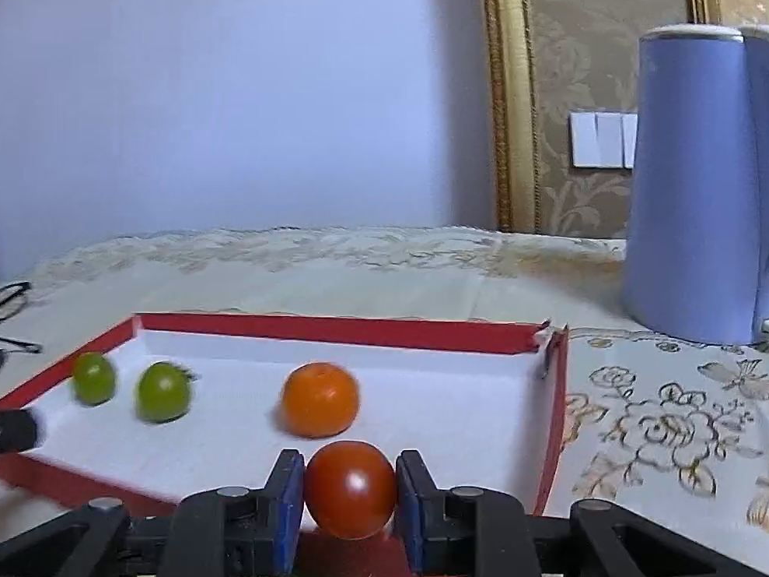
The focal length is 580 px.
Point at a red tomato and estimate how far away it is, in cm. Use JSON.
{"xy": [352, 490], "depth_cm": 12.2}
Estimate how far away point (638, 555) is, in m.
0.075
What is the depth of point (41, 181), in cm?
118.0
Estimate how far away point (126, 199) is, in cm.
115.4
